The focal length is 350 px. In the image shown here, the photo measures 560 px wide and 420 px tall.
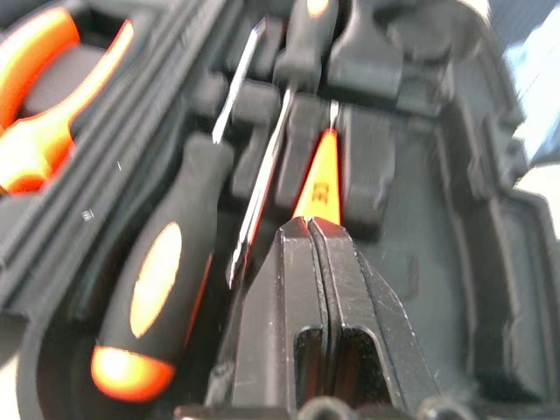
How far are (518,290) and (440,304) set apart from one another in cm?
2.4

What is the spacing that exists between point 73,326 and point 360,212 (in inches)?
3.58

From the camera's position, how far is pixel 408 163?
151 millimetres

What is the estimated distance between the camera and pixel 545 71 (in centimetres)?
62.9

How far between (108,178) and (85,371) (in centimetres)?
5.4

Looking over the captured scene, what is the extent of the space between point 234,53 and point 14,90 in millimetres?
89

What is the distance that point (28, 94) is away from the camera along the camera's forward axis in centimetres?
13.0

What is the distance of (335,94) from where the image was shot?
0.525ft

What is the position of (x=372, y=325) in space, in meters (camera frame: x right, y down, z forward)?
(0.016, 0.020, 0.060)

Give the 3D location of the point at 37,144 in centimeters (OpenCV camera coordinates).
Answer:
(-7.7, -2.1, 10.9)

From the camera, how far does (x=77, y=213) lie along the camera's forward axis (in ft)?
0.32

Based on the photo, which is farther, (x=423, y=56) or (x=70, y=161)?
(x=423, y=56)

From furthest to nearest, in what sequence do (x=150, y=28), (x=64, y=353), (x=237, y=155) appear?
(x=150, y=28) → (x=237, y=155) → (x=64, y=353)

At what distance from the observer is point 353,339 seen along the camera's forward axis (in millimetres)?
60

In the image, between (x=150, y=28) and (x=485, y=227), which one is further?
(x=150, y=28)

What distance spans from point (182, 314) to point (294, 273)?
3.3cm

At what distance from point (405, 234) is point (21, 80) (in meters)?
0.16

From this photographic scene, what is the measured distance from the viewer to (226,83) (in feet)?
0.47

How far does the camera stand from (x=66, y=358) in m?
0.08

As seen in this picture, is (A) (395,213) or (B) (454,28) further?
(B) (454,28)

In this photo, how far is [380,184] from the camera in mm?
121

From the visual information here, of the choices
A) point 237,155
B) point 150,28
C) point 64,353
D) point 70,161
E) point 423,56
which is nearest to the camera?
point 64,353

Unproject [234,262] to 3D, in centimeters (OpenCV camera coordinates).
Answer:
(-1.3, 1.5, 10.1)
